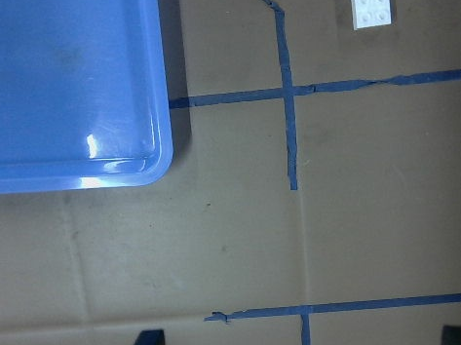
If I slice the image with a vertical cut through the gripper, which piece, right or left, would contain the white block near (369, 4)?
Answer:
right
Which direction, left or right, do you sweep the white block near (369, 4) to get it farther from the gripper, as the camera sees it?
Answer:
right
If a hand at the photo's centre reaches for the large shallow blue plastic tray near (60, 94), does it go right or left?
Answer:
left
